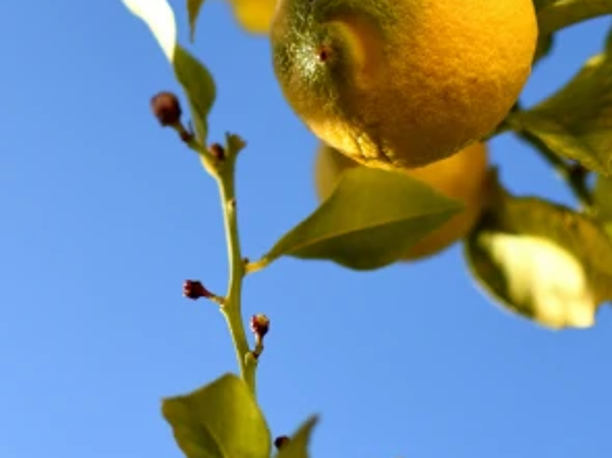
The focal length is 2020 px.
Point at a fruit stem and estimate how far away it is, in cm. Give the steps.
Location: (233, 264)
Edge pixels: (225, 154), (252, 394)
Size in the image = sqrt((252 - 225)**2 + (394 - 154)**2) = 242 px
Actual size ~ 5.9 cm
Distance from the camera = focal length * actual size / size in the image = 2020 * 5.9 / 242 = 49.2 cm
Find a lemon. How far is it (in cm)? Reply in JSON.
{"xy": [403, 36], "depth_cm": 50.4}
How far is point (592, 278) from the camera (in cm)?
58.6
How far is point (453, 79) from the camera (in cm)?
50.5
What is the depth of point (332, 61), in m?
0.508
